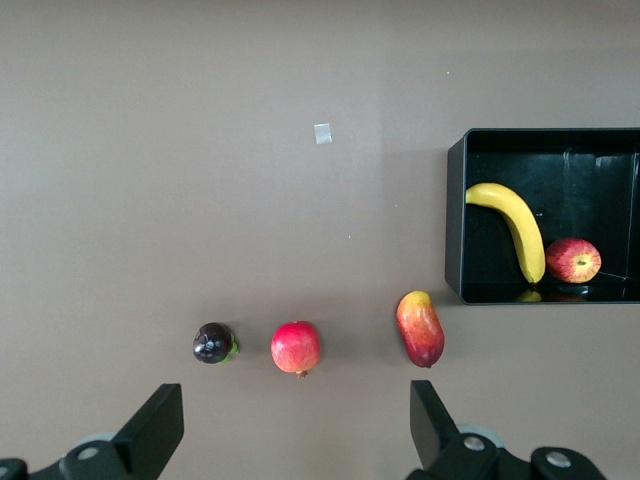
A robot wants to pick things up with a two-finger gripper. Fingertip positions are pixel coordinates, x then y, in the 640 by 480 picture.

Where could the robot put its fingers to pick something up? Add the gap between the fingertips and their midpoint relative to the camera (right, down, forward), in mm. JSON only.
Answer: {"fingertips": [[394, 337], [443, 319]], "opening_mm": 82, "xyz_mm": [153, 134, 616]}

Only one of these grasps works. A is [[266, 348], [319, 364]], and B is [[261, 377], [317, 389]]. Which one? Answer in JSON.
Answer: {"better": "A", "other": "misses"}

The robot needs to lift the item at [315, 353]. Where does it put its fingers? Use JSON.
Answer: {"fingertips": [[267, 341], [324, 350]]}

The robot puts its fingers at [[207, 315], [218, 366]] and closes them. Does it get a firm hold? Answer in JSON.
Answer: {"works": true}

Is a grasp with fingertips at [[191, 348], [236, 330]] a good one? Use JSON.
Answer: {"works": true}

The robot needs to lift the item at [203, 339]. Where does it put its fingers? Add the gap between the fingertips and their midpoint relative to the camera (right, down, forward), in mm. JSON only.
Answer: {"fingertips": [[194, 325], [236, 356]], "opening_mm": 82, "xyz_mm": [-172, 154, 618]}

